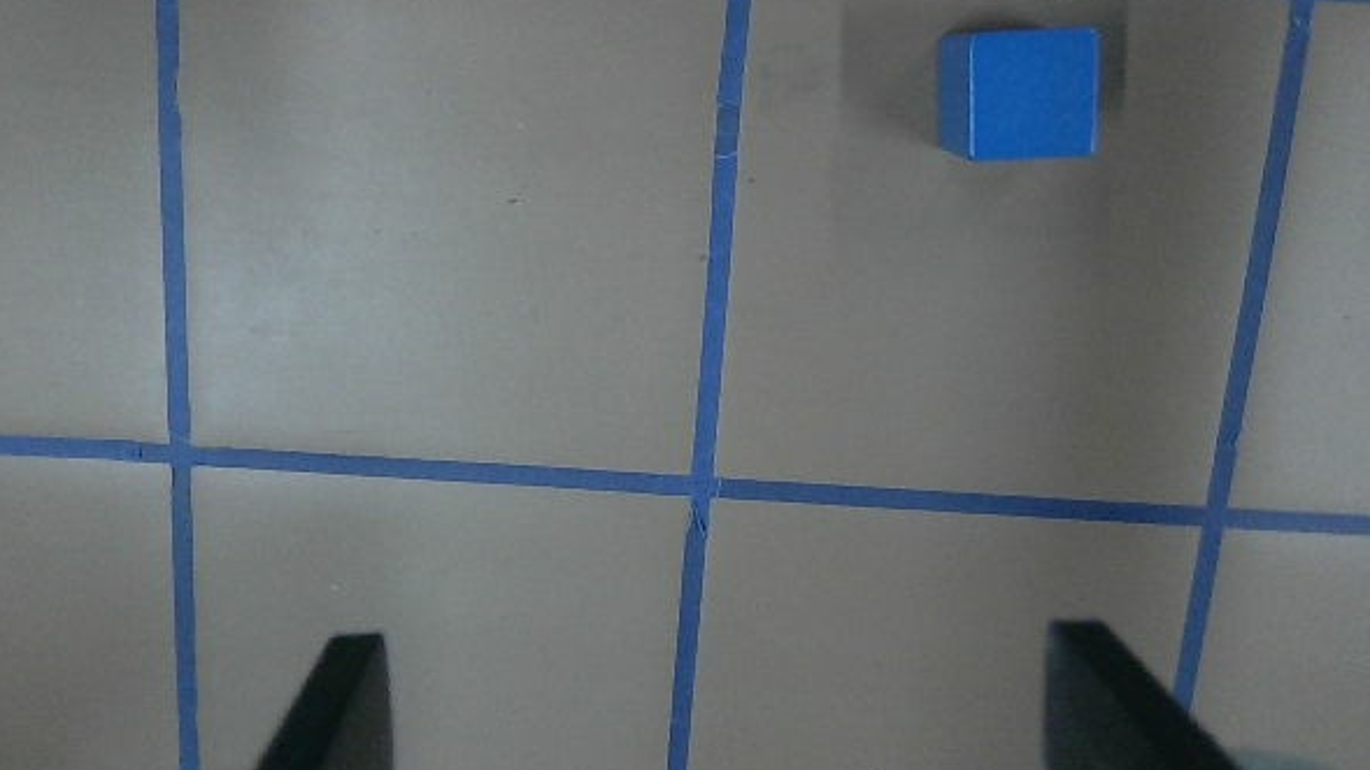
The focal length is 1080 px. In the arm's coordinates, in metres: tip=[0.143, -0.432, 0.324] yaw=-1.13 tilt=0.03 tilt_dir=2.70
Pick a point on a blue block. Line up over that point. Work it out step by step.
Blue block: at (1022, 89)
Where the gripper would land: (680, 305)
Error right in the image ~ 0.130 m
Error up in the image ~ 0.091 m
Image right, in the arm's axes = (cos(yaw), sin(yaw)) = (cos(-1.13), sin(-1.13)) = (0.427, -0.904)
Image up, in the arm's axes = (-sin(yaw), cos(yaw)) = (0.904, 0.427)
Move = error right * image right + error up * image up = 0.130 * (0.427, -0.904) + 0.091 * (0.904, 0.427) = (0.138, -0.079) m
Target = tip + move = (0.143, -0.432) + (0.138, -0.079) = (0.281, -0.511) m
Distance to move = sqrt(0.138**2 + (-0.079)**2) = 0.159 m
Lined up to begin with (within 0.02 m)? 0.159 >= 0.02, so no
